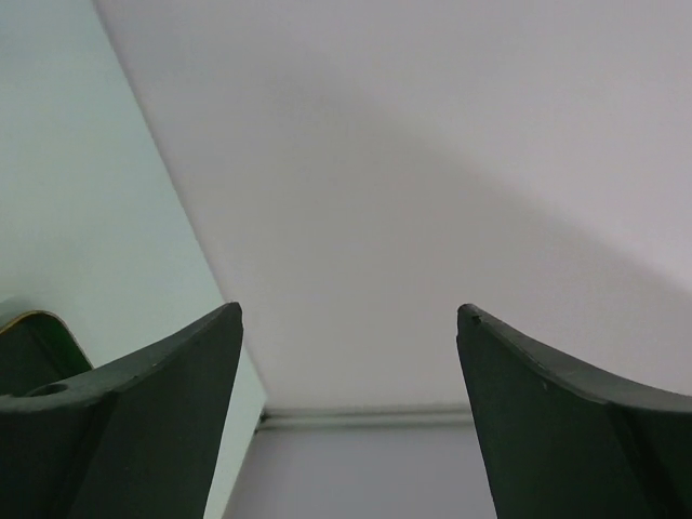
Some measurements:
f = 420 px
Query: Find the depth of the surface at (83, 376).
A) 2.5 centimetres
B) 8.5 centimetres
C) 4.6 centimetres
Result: B) 8.5 centimetres
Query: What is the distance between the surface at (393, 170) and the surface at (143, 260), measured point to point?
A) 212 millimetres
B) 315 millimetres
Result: B) 315 millimetres
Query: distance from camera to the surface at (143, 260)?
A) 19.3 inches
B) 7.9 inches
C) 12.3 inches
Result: A) 19.3 inches
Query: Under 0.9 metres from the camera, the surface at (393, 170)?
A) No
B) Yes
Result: B) Yes
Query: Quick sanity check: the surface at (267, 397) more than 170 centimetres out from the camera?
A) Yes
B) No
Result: B) No
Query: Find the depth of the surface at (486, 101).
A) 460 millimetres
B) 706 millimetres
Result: A) 460 millimetres
